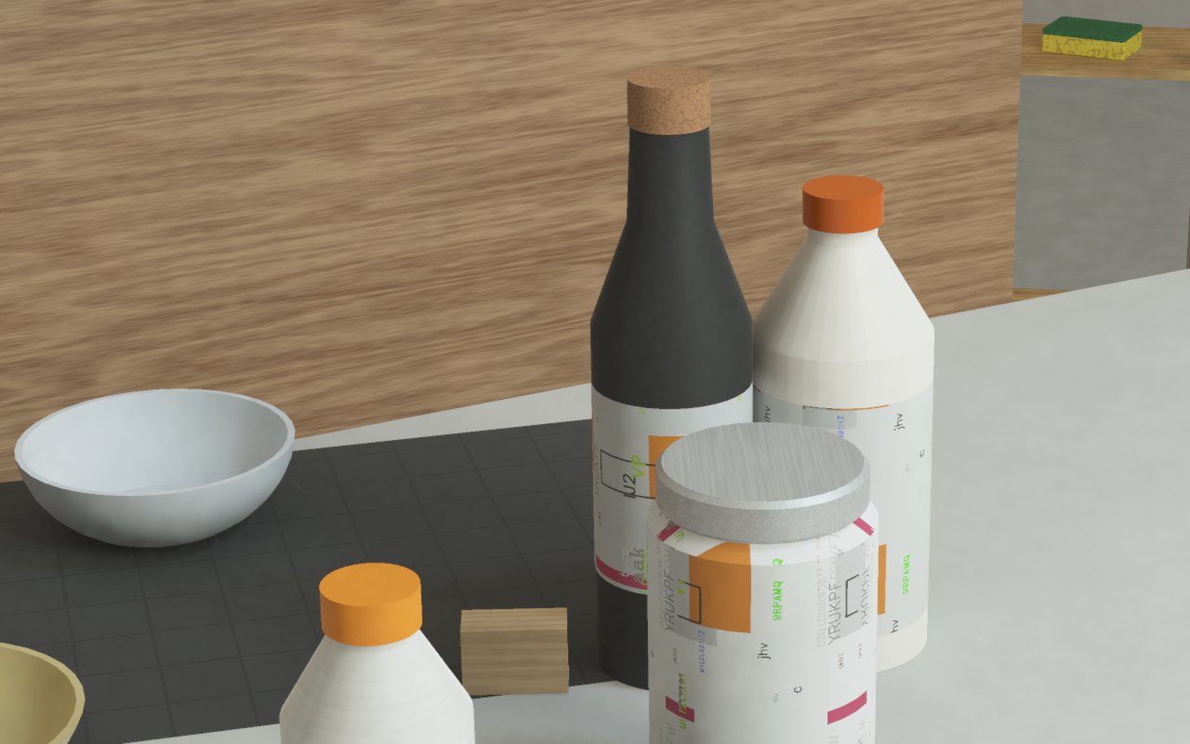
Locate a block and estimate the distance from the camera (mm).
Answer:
(514, 651), 1089 mm

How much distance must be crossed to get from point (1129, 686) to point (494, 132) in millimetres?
734

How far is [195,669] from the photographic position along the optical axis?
1120mm

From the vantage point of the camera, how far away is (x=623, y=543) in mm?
1079

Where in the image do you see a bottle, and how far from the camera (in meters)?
[658,344], 1.045 meters

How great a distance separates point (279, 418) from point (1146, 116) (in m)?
3.72

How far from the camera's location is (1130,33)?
2.88 m

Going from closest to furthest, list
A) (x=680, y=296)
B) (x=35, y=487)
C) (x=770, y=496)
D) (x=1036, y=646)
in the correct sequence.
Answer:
(x=770, y=496), (x=680, y=296), (x=1036, y=646), (x=35, y=487)

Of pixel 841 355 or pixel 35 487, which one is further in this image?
pixel 35 487

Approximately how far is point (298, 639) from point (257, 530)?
108 mm

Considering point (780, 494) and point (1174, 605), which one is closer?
point (780, 494)

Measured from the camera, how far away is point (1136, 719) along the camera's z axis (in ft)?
3.50

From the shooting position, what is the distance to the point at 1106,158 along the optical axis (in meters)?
4.58

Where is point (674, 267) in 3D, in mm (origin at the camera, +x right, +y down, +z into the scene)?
(29, -38, 1043)

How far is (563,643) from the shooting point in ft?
3.57

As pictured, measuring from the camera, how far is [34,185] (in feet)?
5.30

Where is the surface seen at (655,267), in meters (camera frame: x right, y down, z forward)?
(0.022, -0.038, 1.044)

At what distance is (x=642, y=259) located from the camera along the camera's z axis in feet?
3.43

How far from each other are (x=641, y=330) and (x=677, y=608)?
0.446 ft
